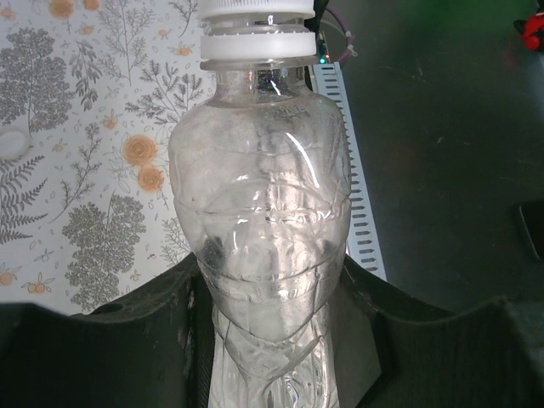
Does the white cap located at x=256, y=38 fall at a range of less than 0.1 m from the camera?
Yes.
From where the camera is, is the point at x=113, y=129 the more distant one compared to the plain bottle located at x=259, y=213?
Yes.
How much distance lies between the plain bottle located at x=259, y=213 and the white cap located at x=256, y=38, point to point? Measure in m. A rough figure will do. Just the number.
0.04
